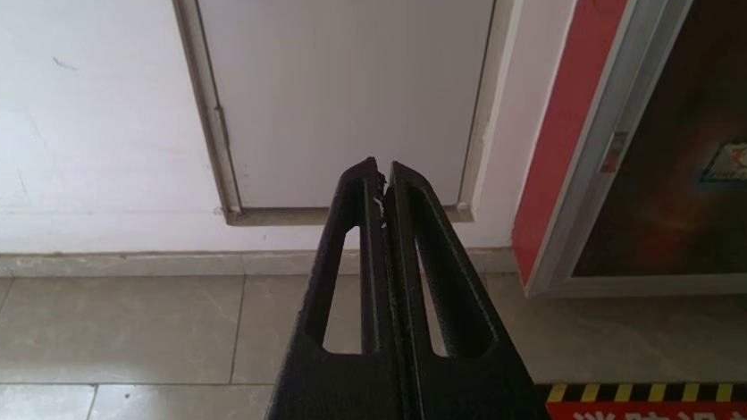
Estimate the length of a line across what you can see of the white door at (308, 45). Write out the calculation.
Real size ≈ 48.8 cm
Endpoints: (207, 45), (485, 45)
Apparent size = 485 - 207 = 278 px
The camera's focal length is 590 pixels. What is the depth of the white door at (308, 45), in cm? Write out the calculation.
Depth = focal length * real size / apparent size = 590 * 48.8 / 278 = 103.6 cm
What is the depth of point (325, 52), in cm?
104.5
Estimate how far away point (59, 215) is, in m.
1.335
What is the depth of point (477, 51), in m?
1.041
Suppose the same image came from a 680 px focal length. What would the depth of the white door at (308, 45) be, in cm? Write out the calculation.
Depth = focal length * real size / apparent size = 680 * 48.8 / 278 = 119.4 cm
